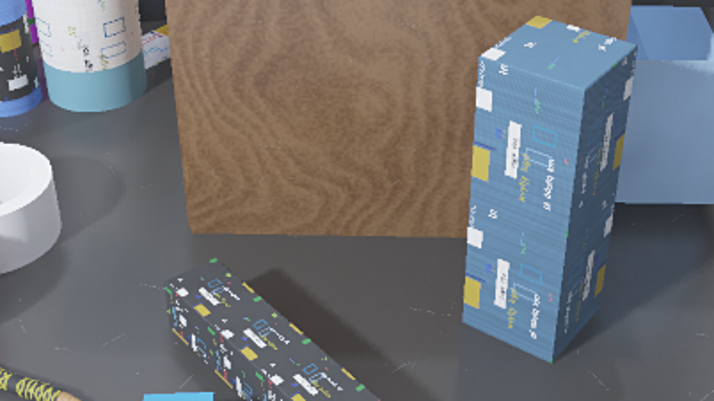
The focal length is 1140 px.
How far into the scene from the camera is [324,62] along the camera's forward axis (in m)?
0.765

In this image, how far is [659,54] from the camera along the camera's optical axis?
991 mm

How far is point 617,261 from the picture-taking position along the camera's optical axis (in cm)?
82.1

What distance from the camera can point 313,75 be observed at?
2.530 feet

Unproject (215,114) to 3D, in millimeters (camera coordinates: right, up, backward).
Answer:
(-98, 60, -791)

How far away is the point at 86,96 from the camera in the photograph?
0.988 m

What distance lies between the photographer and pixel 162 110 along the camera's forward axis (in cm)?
99.8

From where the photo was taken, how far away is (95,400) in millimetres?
710

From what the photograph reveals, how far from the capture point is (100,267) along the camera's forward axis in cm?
81.8

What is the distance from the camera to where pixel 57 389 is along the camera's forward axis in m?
0.701

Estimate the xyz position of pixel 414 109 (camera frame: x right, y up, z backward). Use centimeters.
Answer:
(4.0, 6.3, -78.4)
